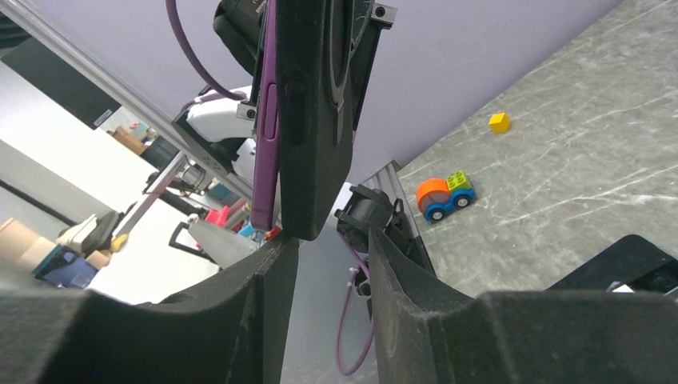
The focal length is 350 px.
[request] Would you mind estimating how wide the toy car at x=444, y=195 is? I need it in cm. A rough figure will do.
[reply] 6 cm
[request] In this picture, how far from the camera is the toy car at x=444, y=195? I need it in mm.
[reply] 581 mm
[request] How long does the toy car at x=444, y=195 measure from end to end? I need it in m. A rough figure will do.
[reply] 0.09 m
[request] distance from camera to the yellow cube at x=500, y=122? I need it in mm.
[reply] 624 mm
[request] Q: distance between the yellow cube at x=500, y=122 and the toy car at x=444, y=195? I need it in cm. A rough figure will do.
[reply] 18 cm
